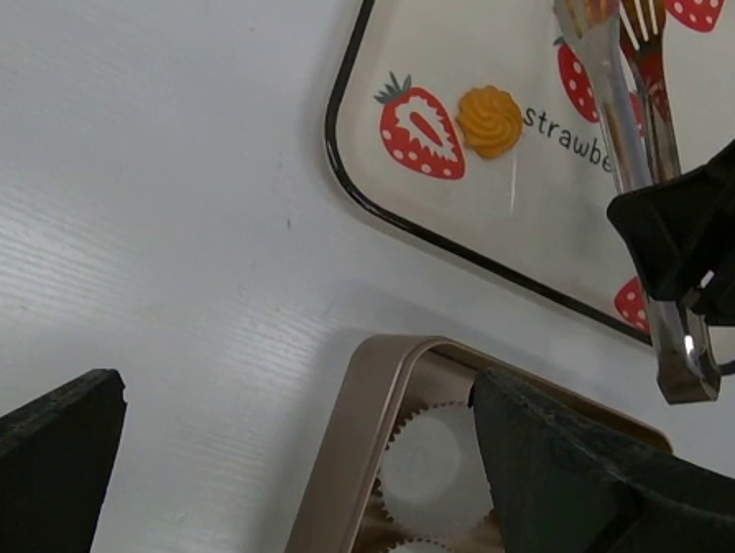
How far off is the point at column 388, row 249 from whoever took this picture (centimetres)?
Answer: Approximately 35.6 cm.
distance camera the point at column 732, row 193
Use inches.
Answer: I'd estimate 11.1 in.
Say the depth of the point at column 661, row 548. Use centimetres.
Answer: Maybe 6.9 cm.
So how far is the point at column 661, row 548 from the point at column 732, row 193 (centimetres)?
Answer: Estimated: 25.2 cm.
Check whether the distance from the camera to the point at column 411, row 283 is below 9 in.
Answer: No.
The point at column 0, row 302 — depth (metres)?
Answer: Estimated at 0.269 m.
